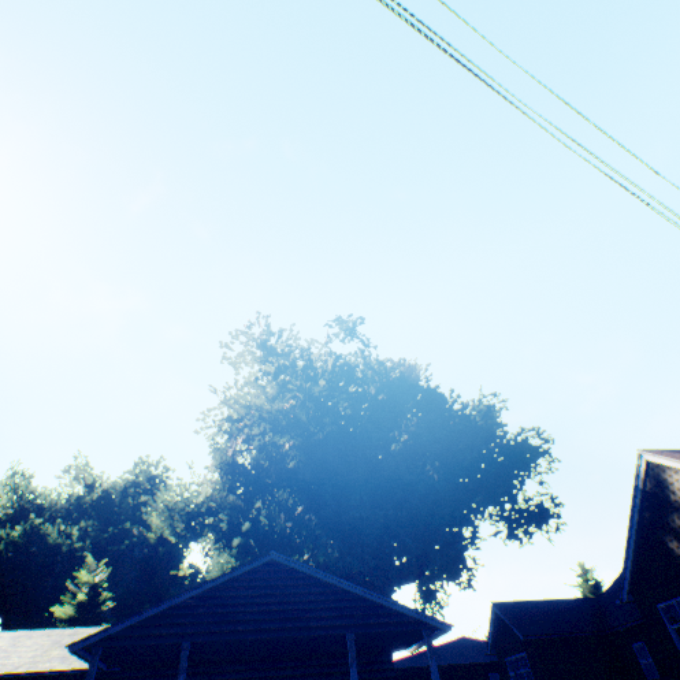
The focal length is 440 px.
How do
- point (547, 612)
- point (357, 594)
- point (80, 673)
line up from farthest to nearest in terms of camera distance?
point (547, 612), point (80, 673), point (357, 594)

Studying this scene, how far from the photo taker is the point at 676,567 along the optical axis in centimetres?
1909

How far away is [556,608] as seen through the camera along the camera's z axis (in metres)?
31.5

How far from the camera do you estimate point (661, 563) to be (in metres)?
19.8

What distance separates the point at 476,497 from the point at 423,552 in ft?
19.3

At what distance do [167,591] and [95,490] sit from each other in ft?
79.9

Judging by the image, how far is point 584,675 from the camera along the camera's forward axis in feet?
90.9

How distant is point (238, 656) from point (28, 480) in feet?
191

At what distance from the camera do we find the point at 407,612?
14.6 meters

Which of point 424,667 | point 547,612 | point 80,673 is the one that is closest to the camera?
point 80,673

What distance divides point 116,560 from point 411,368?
44800 mm

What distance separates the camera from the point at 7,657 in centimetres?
1668

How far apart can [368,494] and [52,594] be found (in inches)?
1487

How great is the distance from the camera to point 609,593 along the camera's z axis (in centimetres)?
3226

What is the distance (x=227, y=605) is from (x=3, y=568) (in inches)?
1910

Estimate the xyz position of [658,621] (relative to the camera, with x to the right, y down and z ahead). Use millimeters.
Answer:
(13287, 11767, 19927)

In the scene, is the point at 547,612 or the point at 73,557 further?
the point at 73,557

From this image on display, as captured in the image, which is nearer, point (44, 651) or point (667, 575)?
point (44, 651)

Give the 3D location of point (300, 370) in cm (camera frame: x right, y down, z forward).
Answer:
(-317, 235, 3421)

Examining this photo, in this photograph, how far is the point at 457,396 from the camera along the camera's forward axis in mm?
37508

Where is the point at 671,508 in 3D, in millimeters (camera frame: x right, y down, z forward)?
(13587, 6904, 19287)

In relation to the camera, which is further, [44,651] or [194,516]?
[194,516]

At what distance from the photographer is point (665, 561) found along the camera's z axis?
19554mm
